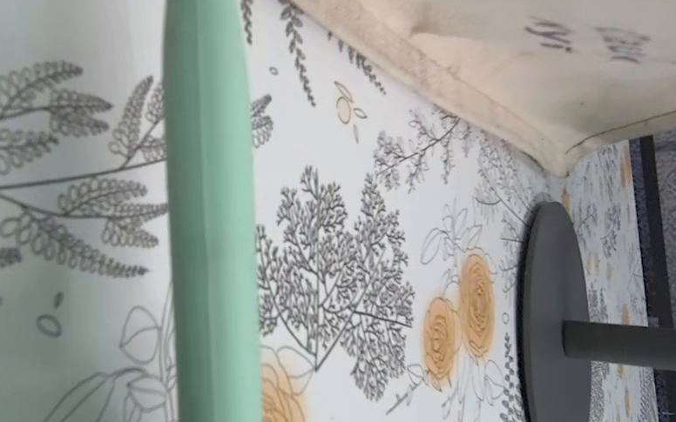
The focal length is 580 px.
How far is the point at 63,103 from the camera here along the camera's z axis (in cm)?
8.9

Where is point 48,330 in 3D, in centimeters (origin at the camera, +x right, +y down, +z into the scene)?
(-4.5, 1.8, 8.5)

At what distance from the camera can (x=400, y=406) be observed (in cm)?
19.0

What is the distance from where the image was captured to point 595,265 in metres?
0.469

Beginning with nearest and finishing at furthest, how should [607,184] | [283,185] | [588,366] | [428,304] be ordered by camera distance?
1. [283,185]
2. [428,304]
3. [588,366]
4. [607,184]

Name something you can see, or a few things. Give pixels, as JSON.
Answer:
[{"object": "mint handle", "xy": [206, 213]}]

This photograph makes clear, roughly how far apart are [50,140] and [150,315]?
3.5cm

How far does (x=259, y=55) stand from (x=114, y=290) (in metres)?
0.066

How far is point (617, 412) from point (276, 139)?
1.464 ft

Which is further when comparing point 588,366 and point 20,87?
point 588,366

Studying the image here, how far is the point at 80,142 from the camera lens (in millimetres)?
92

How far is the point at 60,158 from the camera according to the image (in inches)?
3.47

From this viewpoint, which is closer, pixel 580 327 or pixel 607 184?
pixel 580 327

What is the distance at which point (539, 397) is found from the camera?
11.96 inches

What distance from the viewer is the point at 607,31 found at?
0.486 ft

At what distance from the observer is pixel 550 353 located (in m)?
0.325

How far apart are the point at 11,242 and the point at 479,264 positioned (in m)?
0.209

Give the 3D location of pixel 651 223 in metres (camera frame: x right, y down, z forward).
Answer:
(0.341, 0.011, 0.755)
